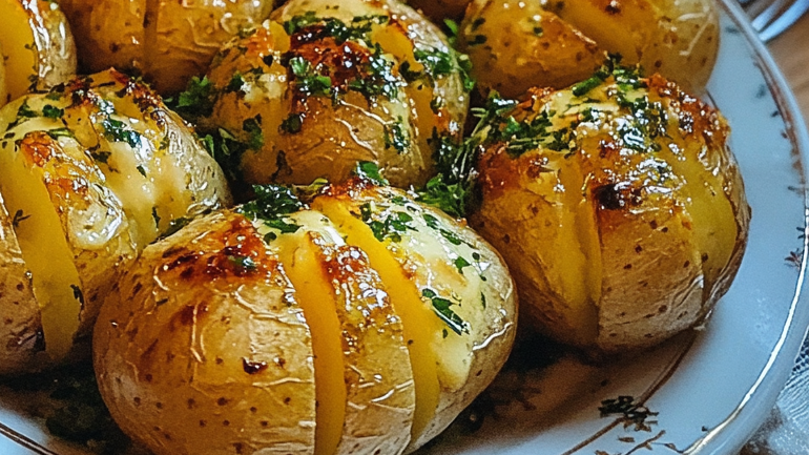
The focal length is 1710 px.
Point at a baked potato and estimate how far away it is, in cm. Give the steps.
Pixel: (304, 335)
Endpoints: (100, 380), (513, 290)
Apparent span = sqrt((513 - 100)^2 + (380 - 290)^2) = 423 px
Real span: about 8.6 cm
Depth = focal length * real span / apparent span = 1710 * 8.6 / 423 = 34.8 cm
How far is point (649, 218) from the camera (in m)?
0.364
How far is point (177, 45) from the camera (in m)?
0.405
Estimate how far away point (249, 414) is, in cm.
34.1
